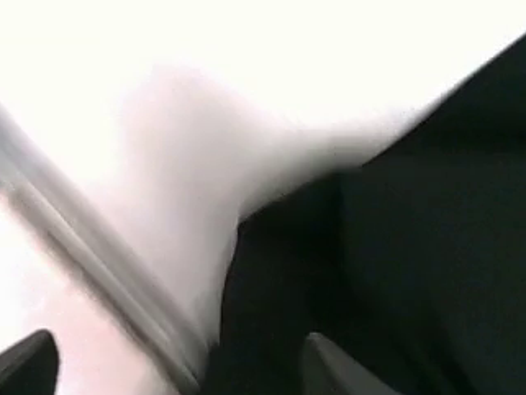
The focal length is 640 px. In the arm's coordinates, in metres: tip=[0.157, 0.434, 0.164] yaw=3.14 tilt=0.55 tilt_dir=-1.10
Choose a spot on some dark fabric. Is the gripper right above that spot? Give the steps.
Dark fabric: at (523, 261)
Going straight down, the gripper lands at: (283, 180)
Gap right in the picture ≈ 0.100 m
Gap up in the picture ≈ -0.022 m
Picture right, in the arm's axes = (cos(yaw), sin(yaw)) = (cos(3.14), sin(3.14)) = (-1.000, 0.002)
Picture up, in the arm's axes = (-sin(yaw), cos(yaw)) = (-0.002, -1.000)
Move = gap right × picture right + gap up × picture up = 0.100 × (-1.000, 0.002) + (-0.022) × (-0.002, -1.000) = (-0.100, 0.022) m
New position = tip + move = (0.157, 0.434) + (-0.100, 0.022) = (0.057, 0.456) m
Distance to move = √((-0.100)² + 0.022²) = 0.102 m
Lined up (within 0.02 m)? 0.102 ≥ 0.02, so no
